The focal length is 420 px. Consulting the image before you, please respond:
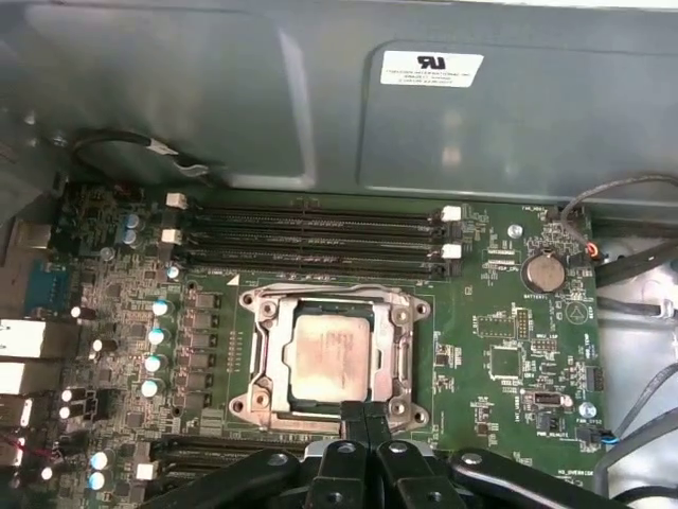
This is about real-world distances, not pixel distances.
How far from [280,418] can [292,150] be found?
0.134 m

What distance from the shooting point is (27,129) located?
17.5 centimetres

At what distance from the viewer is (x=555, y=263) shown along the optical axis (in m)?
0.226

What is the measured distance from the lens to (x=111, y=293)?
229 mm

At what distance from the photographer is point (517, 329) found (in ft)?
0.738

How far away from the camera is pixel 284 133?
182 mm

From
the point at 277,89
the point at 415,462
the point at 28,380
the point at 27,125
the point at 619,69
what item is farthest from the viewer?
the point at 28,380

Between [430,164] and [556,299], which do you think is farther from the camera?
[556,299]

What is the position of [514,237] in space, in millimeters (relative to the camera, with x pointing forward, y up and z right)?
(234, 12, 99)

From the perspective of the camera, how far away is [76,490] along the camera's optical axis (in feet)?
0.688

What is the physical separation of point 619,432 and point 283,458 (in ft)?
0.600

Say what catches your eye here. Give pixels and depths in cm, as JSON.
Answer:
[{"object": "cpu cover", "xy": [278, 351], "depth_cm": 21.7}, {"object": "coin battery", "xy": [542, 270], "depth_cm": 22.5}]

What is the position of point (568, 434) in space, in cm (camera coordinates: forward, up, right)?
(21.4, -9.0, 11.9)

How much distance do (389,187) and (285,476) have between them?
166 millimetres

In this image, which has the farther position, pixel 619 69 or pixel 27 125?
pixel 27 125

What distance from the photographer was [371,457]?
0.114 meters

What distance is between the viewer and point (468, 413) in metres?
0.216

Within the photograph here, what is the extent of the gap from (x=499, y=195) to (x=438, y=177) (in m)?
0.043
